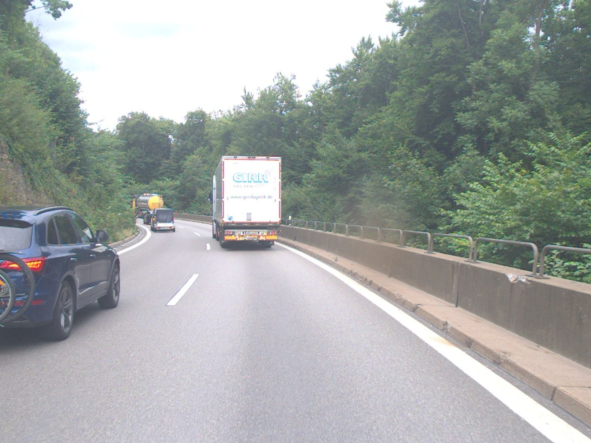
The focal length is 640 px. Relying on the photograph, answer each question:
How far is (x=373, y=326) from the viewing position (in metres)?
8.94

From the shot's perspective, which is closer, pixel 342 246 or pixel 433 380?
pixel 433 380

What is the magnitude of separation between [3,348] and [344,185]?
188 ft

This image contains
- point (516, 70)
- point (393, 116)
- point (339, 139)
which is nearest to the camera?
point (516, 70)

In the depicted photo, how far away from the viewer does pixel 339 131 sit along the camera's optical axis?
6678 cm

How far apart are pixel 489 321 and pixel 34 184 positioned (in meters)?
18.1

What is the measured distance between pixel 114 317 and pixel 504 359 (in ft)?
19.3

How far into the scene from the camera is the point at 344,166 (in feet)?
202

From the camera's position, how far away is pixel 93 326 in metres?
9.03

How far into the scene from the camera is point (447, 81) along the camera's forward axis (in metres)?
33.1

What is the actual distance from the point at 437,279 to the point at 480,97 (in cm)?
2006

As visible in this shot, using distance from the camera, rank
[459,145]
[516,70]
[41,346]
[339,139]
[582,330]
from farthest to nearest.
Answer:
[339,139] → [459,145] → [516,70] → [41,346] → [582,330]

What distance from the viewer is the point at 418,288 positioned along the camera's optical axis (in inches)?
495

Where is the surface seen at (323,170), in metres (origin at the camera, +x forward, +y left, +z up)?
(59.81, -2.59, 4.54)

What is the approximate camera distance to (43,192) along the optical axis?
23419 mm

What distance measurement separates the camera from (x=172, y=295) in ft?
40.7

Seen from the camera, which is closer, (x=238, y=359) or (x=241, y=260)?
(x=238, y=359)

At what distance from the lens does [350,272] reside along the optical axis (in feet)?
56.1

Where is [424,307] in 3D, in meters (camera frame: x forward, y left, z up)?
(10.08, -2.04, -1.29)

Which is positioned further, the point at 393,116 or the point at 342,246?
the point at 393,116

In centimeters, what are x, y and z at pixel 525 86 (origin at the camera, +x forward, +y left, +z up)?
(2941, -1063, 595)

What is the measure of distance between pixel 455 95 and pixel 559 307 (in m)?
28.5

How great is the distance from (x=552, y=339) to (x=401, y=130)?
35.0 meters
